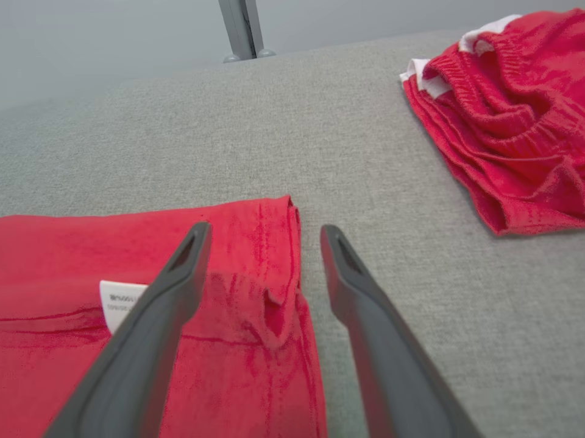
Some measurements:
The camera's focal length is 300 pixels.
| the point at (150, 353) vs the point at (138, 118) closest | the point at (150, 353) |
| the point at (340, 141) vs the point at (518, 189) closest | the point at (518, 189) |
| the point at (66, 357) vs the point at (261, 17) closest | the point at (66, 357) |
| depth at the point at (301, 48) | 569 millimetres |
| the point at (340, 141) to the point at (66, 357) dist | 197 millimetres |
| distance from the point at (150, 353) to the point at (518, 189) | 173 millimetres |
